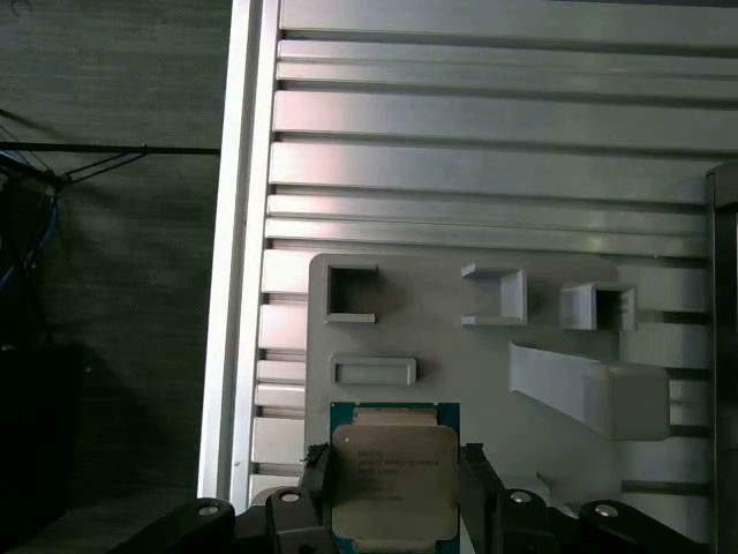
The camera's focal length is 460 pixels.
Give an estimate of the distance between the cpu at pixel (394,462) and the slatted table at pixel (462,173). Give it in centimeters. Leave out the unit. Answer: 23.3
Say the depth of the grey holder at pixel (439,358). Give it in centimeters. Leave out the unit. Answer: 31.5
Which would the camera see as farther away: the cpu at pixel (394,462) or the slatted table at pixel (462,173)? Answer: slatted table
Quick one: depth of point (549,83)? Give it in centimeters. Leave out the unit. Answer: 33.4
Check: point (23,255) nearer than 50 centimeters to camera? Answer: no
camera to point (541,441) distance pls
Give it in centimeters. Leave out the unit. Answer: 31.0
